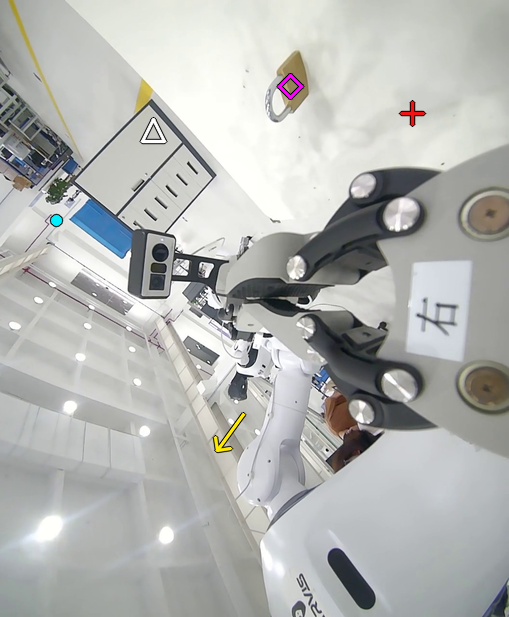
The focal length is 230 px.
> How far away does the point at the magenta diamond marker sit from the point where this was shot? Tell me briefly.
Looks like 22.6 centimetres.
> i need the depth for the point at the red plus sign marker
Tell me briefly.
The point at the red plus sign marker sits about 20.1 centimetres away.
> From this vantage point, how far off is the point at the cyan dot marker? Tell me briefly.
Roughly 503.8 centimetres from the viewpoint.
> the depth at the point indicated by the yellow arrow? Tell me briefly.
It's roughly 416.0 centimetres from the lens.
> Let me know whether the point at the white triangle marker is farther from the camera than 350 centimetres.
no
